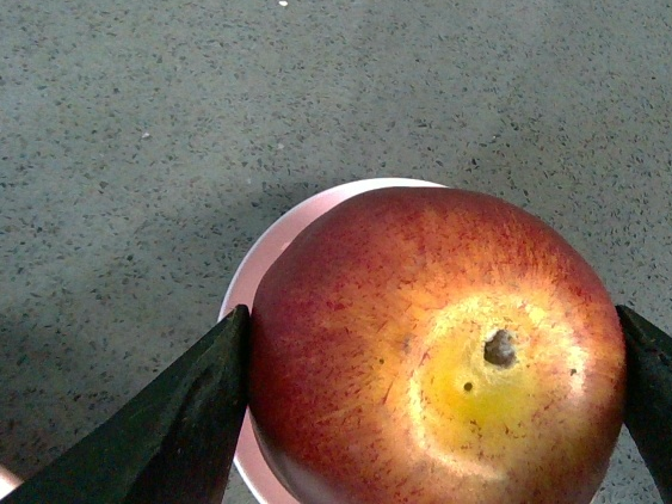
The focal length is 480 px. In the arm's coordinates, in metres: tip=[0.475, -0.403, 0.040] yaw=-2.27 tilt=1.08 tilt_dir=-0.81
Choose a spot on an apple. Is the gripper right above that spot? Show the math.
Apple: pixel (438, 349)
Going straight down, the gripper lands at: (422, 324)
Gap right in the picture: about -0.005 m (measured in the arm's xy plane; from this camera angle, the point appears right of the landing spot)
Gap up in the picture: about -0.013 m
Picture right, in the arm's axes = (cos(yaw), sin(yaw)) = (cos(-2.27), sin(-2.27)) = (-0.644, -0.765)
Picture up, in the arm's axes = (-sin(yaw), cos(yaw)) = (0.765, -0.644)
Move = gap right * picture right + gap up * picture up = -0.005 * (-0.644, -0.765) + (-0.013) * (0.765, -0.644) = (-0.007, 0.012) m
Target = tip + move = (0.475, -0.403) + (-0.007, 0.012) = (0.468, -0.391) m
Length of the move = sqrt((-0.007)^2 + 0.012^2) = 0.014 m
Lined up (within 0.02 m)? 0.014 < 0.02, so yes
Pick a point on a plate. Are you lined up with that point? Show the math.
Plate: pixel (275, 232)
Going straight down, the gripper lands at: (422, 324)
Gap right in the picture: about -0.035 m
Gap up in the picture: about 0.043 m
Picture right, in the arm's axes = (cos(yaw), sin(yaw)) = (cos(-2.27), sin(-2.27)) = (-0.644, -0.765)
Picture up, in the arm's axes = (-sin(yaw), cos(yaw)) = (0.765, -0.644)
Move = gap right * picture right + gap up * picture up = -0.035 * (-0.644, -0.765) + 0.043 * (0.765, -0.644) = (0.055, -0.001) m
Target = tip + move = (0.475, -0.403) + (0.055, -0.001) = (0.530, -0.404) m
Length of the move = sqrt(0.055^2 + (-0.001)^2) = 0.055 m
Lined up (within 0.02 m)? 0.055 >= 0.02, so no
